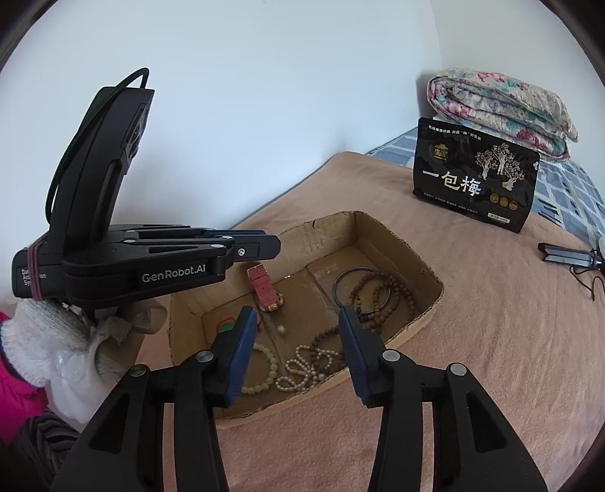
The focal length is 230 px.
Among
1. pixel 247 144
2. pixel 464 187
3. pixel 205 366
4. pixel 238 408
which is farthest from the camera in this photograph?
pixel 247 144

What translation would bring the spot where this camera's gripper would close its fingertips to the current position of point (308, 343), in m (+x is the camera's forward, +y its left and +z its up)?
(0.105, -0.011, -0.060)

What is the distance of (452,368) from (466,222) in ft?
1.179

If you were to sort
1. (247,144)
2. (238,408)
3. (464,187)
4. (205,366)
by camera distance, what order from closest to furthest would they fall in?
1. (205,366)
2. (238,408)
3. (464,187)
4. (247,144)

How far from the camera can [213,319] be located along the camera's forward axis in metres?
0.277

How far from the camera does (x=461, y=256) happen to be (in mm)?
275

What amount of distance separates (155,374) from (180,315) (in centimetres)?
19.0

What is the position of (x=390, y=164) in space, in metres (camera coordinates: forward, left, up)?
(0.498, -0.221, 0.209)

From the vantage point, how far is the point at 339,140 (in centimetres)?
55.2

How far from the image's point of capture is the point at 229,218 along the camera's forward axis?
0.434 m

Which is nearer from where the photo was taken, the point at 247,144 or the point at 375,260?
the point at 375,260

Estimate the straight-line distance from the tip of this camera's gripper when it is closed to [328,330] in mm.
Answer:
120

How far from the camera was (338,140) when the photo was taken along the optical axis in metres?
0.549

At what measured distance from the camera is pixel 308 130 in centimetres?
47.6

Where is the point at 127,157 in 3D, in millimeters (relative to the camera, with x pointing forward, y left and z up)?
(91, 89, 50)

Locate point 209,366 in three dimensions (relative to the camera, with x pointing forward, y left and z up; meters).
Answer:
(0.073, 0.032, -0.041)

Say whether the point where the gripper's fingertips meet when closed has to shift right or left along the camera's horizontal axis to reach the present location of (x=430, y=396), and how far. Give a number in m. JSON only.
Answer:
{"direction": "right", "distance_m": 0.047}

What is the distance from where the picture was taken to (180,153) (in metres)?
0.320

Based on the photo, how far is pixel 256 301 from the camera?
28.8 cm

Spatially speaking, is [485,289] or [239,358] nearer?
[239,358]

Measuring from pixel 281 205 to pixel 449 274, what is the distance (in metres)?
0.324

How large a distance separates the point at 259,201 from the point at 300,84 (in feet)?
0.900

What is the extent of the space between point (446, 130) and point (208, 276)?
403mm

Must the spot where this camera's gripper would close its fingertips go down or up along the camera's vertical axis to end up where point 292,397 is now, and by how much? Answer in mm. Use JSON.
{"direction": "down", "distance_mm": 69}

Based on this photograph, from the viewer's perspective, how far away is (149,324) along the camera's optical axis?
110 millimetres

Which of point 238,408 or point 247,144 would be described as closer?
point 238,408
